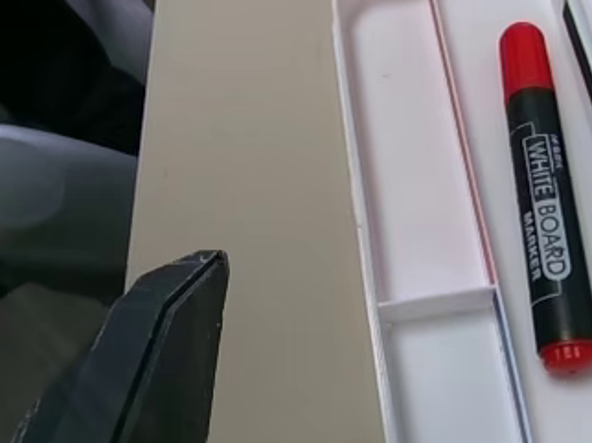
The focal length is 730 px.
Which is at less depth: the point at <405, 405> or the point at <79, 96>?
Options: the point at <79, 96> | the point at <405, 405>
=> the point at <405, 405>
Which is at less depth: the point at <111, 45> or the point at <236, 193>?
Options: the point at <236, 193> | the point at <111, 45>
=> the point at <236, 193>
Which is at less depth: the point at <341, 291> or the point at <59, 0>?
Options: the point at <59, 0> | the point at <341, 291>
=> the point at <341, 291>
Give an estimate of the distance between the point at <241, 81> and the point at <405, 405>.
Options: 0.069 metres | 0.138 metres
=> 0.138 metres
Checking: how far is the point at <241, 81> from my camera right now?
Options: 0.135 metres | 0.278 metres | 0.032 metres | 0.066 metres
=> 0.278 metres
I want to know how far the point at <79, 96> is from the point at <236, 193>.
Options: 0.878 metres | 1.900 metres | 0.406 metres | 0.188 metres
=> 0.878 metres
